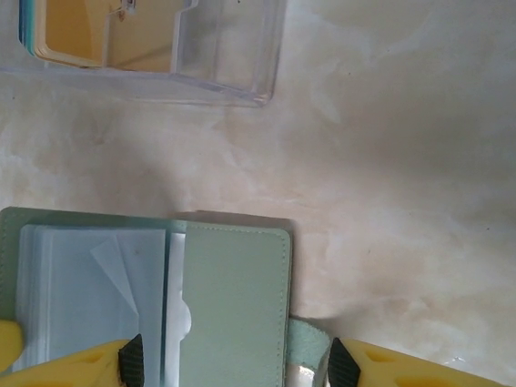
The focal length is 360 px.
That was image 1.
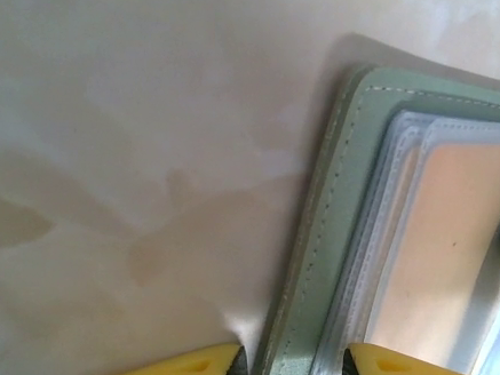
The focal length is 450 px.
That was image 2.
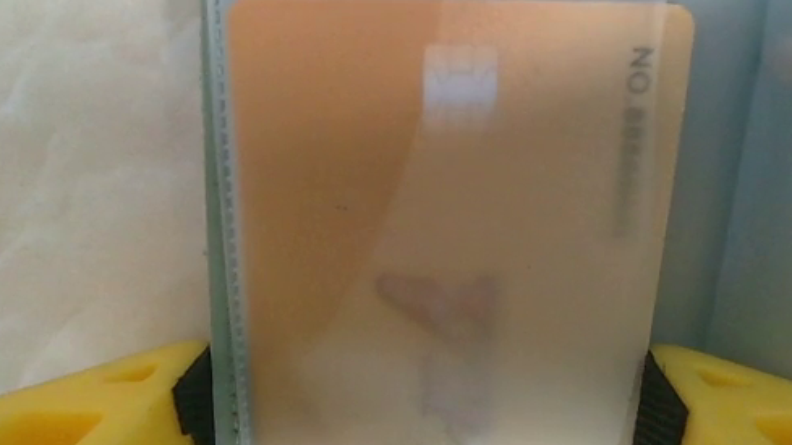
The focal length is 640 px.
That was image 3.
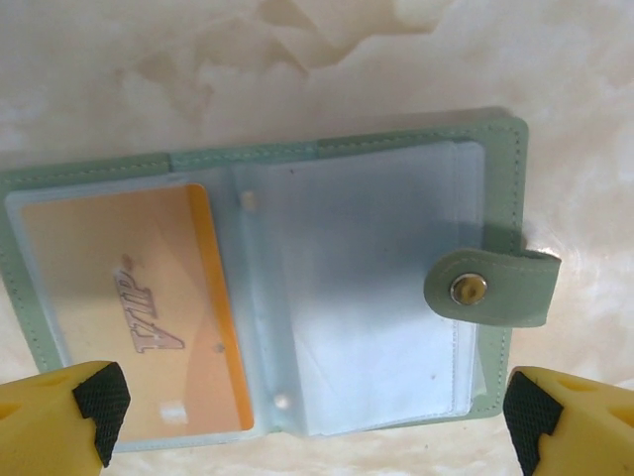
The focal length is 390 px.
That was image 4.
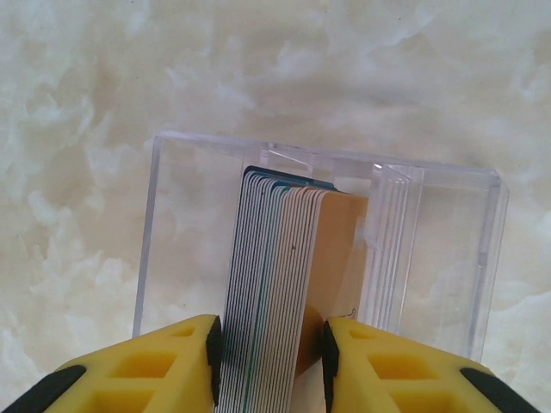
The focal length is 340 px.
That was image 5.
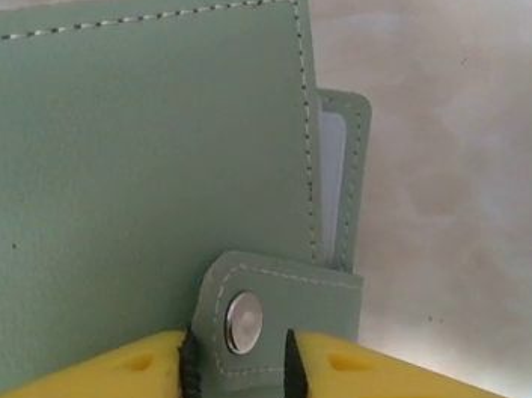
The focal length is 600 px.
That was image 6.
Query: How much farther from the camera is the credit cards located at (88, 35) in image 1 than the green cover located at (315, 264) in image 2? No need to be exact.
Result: 5 centimetres
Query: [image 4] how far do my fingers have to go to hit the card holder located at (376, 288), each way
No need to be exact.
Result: right by 2 centimetres / up by 0 centimetres / forward by 4 centimetres
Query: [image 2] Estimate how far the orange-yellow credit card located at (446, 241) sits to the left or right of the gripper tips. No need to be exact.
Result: right by 4 centimetres
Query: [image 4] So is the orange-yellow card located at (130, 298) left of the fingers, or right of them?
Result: left
